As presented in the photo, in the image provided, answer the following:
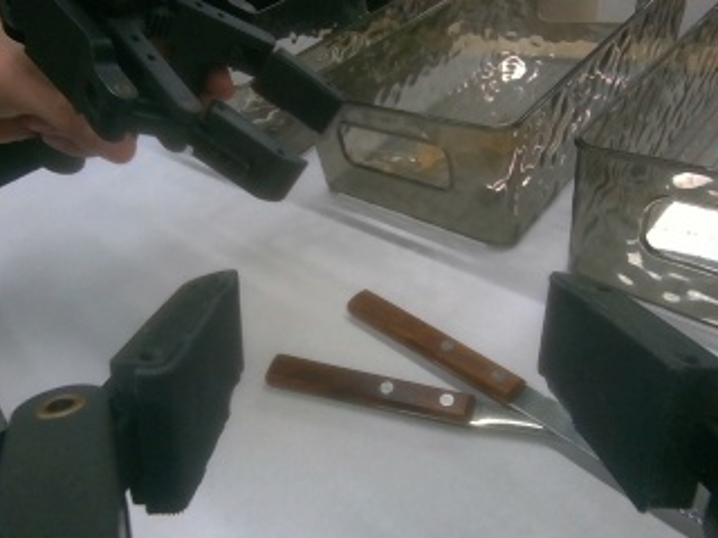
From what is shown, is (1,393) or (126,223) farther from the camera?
(126,223)

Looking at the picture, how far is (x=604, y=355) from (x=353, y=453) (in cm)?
14.7

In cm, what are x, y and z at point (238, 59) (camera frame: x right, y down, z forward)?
(-5.7, -9.9, 22.9)

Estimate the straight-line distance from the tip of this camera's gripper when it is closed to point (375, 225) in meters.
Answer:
0.211

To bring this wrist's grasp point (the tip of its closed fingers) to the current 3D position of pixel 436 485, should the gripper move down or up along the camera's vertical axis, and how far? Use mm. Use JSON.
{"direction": "down", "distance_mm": 78}

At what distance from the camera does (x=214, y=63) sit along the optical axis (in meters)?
0.231

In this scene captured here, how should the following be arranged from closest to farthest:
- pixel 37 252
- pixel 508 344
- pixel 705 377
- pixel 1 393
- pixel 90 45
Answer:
1. pixel 705 377
2. pixel 90 45
3. pixel 508 344
4. pixel 1 393
5. pixel 37 252

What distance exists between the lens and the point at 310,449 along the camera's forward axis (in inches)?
8.33

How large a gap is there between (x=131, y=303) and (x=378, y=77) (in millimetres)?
239

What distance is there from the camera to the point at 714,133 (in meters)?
0.318

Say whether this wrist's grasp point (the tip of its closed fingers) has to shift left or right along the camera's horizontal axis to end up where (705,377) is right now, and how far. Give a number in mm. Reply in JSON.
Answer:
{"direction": "right", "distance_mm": 41}

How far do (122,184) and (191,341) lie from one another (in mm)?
423

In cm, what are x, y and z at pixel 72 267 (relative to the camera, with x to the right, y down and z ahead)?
(-21.2, -0.1, 35.4)

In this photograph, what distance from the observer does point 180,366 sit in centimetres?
6.7

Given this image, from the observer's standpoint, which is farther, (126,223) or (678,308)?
(126,223)

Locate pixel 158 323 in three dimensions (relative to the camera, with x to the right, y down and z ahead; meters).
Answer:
(-0.032, 0.009, 0.076)

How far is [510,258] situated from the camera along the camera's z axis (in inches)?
10.80

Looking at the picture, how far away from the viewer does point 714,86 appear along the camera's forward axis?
0.334 meters

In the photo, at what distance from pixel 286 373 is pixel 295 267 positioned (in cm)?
8.8

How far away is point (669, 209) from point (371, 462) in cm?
15.8

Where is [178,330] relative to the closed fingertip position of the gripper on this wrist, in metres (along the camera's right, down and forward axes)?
(-0.034, 0.003, -0.039)

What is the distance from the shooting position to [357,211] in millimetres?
336

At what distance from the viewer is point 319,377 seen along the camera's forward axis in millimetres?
227

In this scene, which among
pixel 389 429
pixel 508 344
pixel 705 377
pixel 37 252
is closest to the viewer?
pixel 705 377

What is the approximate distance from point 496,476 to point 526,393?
3.6 cm

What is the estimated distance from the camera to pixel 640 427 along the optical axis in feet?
0.241
